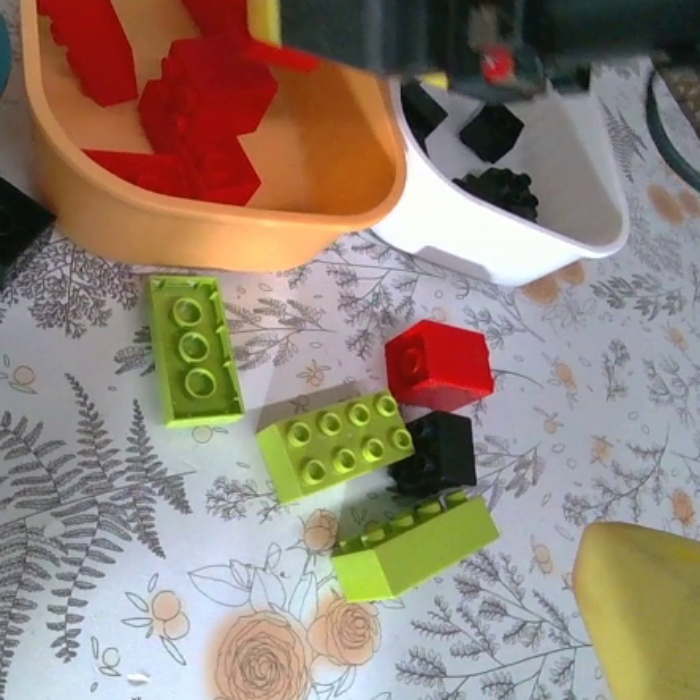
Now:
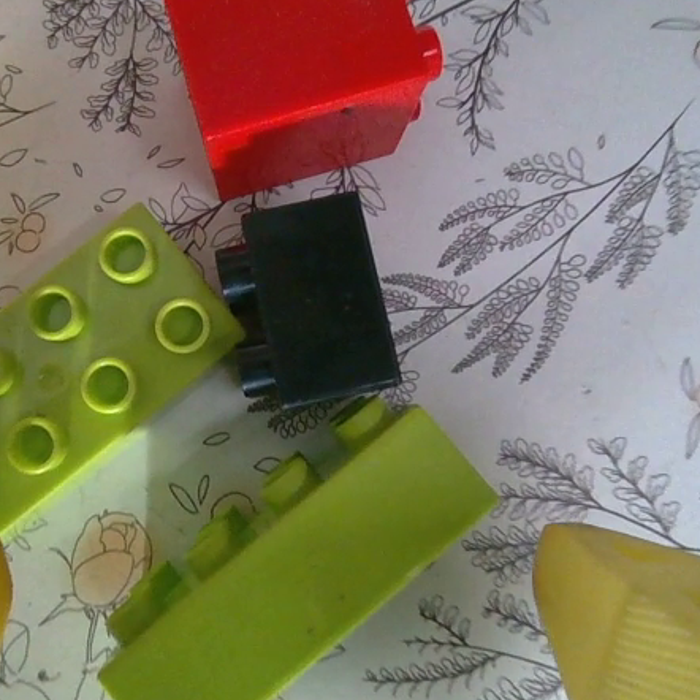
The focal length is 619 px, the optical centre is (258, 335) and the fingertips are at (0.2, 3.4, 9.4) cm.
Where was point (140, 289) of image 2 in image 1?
[387, 419]
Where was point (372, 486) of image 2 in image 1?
[464, 517]
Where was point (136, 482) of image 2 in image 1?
[338, 501]
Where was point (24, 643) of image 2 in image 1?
[278, 556]
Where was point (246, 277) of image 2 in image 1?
[423, 431]
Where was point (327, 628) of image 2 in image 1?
[446, 560]
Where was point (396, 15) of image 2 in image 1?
[485, 369]
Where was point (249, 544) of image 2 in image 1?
[422, 523]
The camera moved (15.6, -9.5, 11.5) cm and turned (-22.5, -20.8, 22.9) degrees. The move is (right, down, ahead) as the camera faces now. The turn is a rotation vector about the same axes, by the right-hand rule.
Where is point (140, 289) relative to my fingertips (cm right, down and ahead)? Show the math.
Same point in image 1: (387, 419)
Lens distortion: small
Without the rotation = (387, 419) rotated by (22.5, 20.8, -22.9) degrees = (637, 45)
Disparity in x = 637 - 140 = 497 px
Pixels from centre = 637 - 258 = 379 px
Depth = (focal length * move right - pixels from centre * move ahead) / disparity = (619 * 15.6 - 379 * 11.5) / 497 = (9656.4 - 4358.5) / 497 = 5297.9 / 497 = 10.7 cm
Right of the camera = (x - centre x) * depth / focal length = (140 - 258) * 10.7 / 619 = -2.0 cm
Down from the camera = (y - centre y) * depth / focal length = (289 - 335) * 10.7 / 619 = -0.8 cm
Offset = (right, down, depth) - fingertips = (-2.0, -0.8, 10.7) - (0.2, 3.4, 9.4) = (-2.2, -4.2, 1.3) cm
If I closed now, would that point be between the fingertips? no
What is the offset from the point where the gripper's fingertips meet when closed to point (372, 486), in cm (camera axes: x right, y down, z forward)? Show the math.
Same point in image 1: (464, 517)
Lens distortion: small
Without the rotation = (464, 517) rotated by (22.5, 20.8, -22.9) degrees = (774, 118)
Disparity in x = 774 - 372 = 402 px
Pixels from centre = 774 - 258 = 516 px
Depth = (focal length * move right - pixels from centre * move ahead) / disparity = (619 * 15.6 - 516 * 11.5) / 402 = (9656.4 - 5934) / 402 = 3722.4 / 402 = 9.3 cm
Right of the camera = (x - centre x) * depth / focal length = (372 - 258) * 9.3 / 619 = 1.7 cm
Down from the camera = (y - centre y) * depth / focal length = (486 - 335) * 9.3 / 619 = 2.3 cm
Offset = (right, down, depth) - fingertips = (1.7, 2.3, 9.3) - (0.2, 3.4, 9.4) = (1.5, -1.1, -0.1) cm
If I closed now, would that point be between the fingertips? maybe
